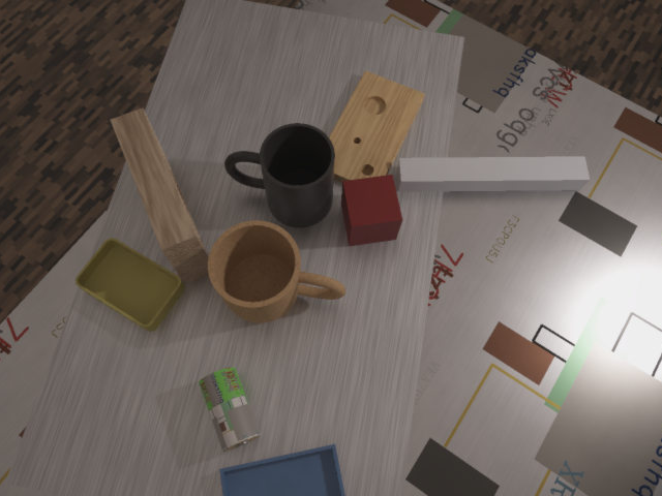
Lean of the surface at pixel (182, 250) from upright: 0°
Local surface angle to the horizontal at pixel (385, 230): 90°
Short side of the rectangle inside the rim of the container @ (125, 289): 0.050 m
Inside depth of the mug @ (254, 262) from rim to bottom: 0.061 m
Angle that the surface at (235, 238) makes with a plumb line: 3°
